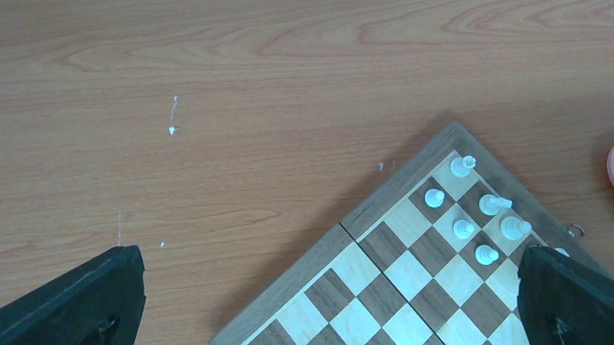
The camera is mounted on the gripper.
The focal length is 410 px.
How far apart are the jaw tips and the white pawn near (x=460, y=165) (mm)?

Distance from the fingertips to the white pawn near (x=460, y=165): 290 mm.

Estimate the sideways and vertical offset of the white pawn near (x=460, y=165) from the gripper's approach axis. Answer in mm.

It's 115 mm right and 112 mm down in the gripper's frame.

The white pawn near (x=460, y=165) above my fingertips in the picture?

Yes.

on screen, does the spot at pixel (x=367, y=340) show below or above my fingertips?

The spot at pixel (x=367, y=340) appears below the fingertips in the picture.

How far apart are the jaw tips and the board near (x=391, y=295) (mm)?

Distance from the fingertips to the board near (x=391, y=295): 262 mm.

